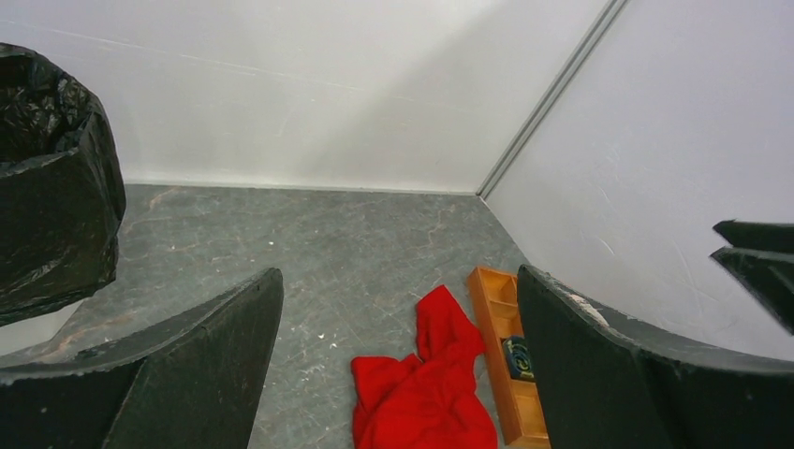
(1) how much further forward from the jaw tips to the trash bag at (62, 187)
Round it. Write numbers in words.
Solution: seventeen centimetres
(2) how much do we shift the wrist sideways to center the fingers on the trash bag at (62, 187)
Round it. Write numbers in words.
Solution: left twenty-nine centimetres
